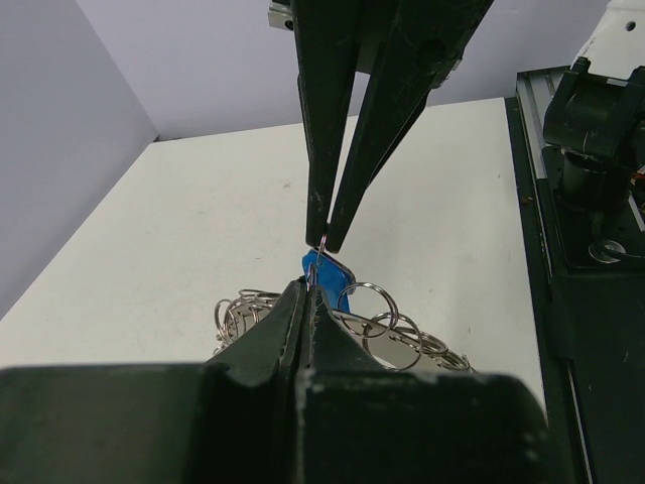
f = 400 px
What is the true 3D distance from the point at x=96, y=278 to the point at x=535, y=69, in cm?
Approx. 74.9 centimeters
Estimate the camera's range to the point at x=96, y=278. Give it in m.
Approx. 0.579 meters
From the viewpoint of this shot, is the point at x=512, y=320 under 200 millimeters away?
No
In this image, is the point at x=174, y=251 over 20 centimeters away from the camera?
Yes
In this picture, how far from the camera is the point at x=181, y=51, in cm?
Approx. 74.0 centimeters
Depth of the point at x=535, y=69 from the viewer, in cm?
Approx. 62.3 centimeters
